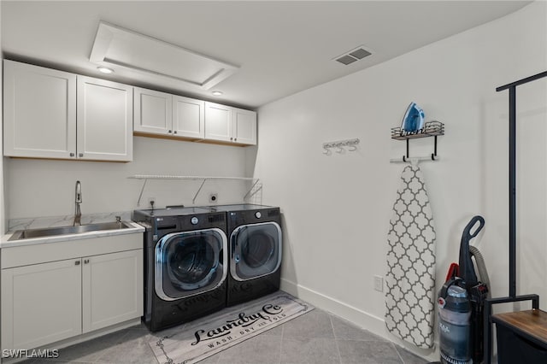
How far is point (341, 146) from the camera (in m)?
2.707
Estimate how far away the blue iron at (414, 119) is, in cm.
205.9
